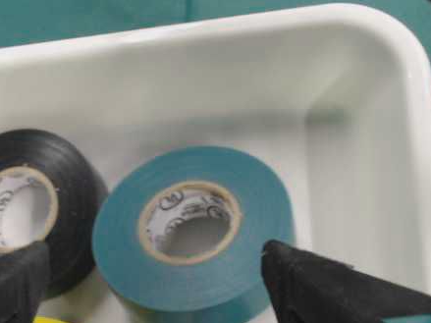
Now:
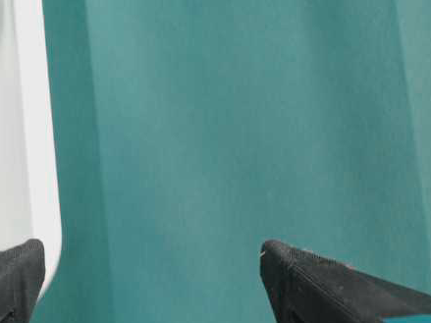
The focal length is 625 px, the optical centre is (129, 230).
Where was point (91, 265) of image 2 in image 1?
out of view
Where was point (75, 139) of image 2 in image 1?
out of view
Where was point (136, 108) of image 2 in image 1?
out of view
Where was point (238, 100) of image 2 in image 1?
out of view
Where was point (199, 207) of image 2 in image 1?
out of view
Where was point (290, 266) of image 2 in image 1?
on the gripper
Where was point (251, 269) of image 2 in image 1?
out of view
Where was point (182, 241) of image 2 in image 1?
out of view
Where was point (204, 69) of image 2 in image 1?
out of view
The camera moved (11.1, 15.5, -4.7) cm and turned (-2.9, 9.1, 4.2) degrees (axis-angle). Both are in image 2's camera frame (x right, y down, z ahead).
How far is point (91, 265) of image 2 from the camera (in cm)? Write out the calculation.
In image 1: out of view, so can't triangulate
Estimated depth ≈ 25.6 cm
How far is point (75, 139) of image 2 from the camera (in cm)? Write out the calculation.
In image 1: out of view, so can't triangulate
Estimated depth ≈ 26.8 cm
